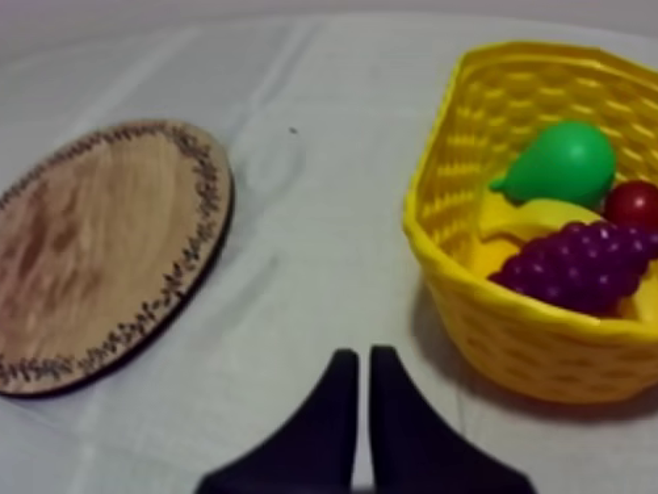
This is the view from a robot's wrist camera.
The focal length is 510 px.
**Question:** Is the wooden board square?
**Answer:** No, it's rounded.

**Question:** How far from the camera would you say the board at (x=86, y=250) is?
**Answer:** The board at (x=86, y=250) sits 0.401 m from the camera.

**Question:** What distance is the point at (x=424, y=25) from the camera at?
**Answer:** Measured from the camera, the point at (x=424, y=25) is 0.564 m away.

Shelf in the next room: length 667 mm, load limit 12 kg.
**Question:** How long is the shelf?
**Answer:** 667 mm

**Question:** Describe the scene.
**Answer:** A yellow basket holding toy-like fruit sits on the right of a pale, cloth-like surface. A rounded wooden board with a dark patterned border lies on the left. Two dark gripper fingers reach in from the bottom.

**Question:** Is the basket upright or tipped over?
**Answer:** The basket is upright.

